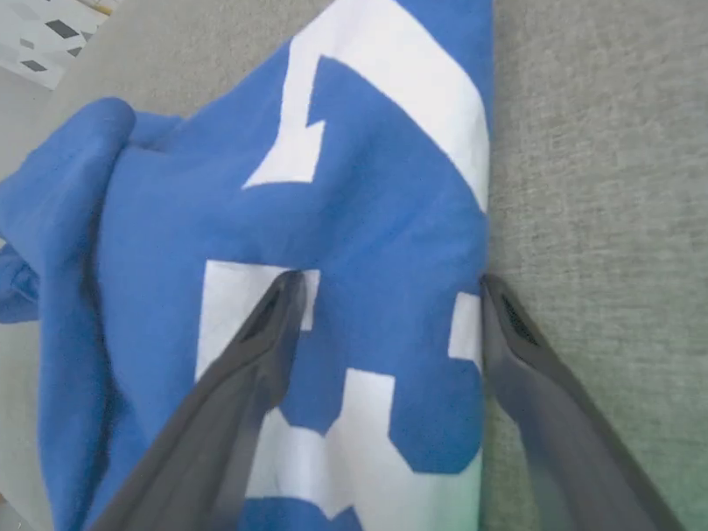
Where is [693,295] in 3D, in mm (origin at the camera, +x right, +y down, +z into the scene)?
(60, 5, 73)

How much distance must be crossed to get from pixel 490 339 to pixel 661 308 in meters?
0.03

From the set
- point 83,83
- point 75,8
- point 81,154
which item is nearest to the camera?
point 81,154

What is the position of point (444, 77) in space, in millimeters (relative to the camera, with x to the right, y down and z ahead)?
(21, -42, 95)

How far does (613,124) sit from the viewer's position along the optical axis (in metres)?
0.08

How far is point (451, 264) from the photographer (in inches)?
3.63

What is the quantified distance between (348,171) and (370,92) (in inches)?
0.76

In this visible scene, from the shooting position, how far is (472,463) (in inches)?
3.61

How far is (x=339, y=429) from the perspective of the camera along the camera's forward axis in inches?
3.84

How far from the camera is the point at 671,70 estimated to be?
78 millimetres

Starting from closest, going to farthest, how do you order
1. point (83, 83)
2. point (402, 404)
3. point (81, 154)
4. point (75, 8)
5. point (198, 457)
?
point (198, 457) < point (402, 404) < point (81, 154) < point (83, 83) < point (75, 8)

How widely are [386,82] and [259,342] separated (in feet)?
0.21

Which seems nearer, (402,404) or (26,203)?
(402,404)

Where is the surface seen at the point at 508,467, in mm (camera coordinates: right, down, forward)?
(33, 43, 93)

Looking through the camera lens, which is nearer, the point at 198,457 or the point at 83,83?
the point at 198,457

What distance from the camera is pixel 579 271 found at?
85 millimetres

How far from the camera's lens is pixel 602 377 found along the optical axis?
81 mm

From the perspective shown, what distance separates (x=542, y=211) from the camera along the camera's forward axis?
91 millimetres

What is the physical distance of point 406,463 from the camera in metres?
0.09

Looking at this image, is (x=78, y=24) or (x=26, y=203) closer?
(x=26, y=203)

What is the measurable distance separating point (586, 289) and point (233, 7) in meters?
0.19

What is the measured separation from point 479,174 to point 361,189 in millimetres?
27
